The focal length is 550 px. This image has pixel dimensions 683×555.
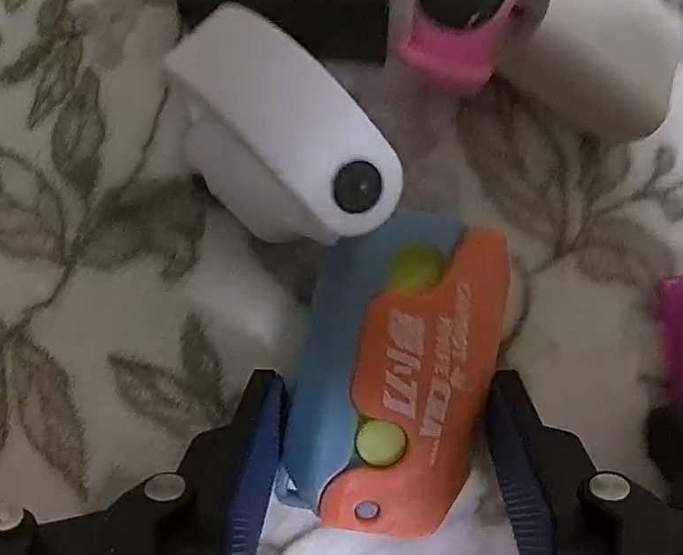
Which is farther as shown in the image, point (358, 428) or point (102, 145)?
point (102, 145)

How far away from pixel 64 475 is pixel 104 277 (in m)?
0.054

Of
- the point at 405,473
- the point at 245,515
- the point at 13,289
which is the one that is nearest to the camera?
the point at 245,515

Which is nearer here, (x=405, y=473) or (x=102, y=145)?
(x=405, y=473)

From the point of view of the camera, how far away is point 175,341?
0.425 feet

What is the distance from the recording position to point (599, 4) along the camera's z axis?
0.107 meters

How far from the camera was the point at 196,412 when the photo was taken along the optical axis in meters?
0.128

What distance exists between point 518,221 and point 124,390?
10.8 cm

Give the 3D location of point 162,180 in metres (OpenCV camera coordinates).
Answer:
(-0.046, -0.024, 0.133)

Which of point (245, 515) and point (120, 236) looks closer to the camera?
point (245, 515)

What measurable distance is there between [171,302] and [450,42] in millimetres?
88

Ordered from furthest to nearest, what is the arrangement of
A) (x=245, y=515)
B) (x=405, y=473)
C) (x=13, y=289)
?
(x=13, y=289)
(x=405, y=473)
(x=245, y=515)

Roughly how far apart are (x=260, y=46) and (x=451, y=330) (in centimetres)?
6.6

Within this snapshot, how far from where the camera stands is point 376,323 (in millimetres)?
110

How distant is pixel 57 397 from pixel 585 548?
12.5 centimetres

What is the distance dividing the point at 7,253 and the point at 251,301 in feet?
0.235

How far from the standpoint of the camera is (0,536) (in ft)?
0.219

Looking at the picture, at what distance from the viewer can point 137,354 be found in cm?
12.9

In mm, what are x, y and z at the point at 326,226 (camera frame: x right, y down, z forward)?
(-3, -9, 95)

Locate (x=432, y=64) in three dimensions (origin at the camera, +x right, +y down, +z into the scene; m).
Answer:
(0.018, -0.043, 0.104)

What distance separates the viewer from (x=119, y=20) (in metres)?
0.138

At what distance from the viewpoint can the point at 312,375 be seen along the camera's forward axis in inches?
4.43

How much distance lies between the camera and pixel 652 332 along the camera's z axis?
0.131m
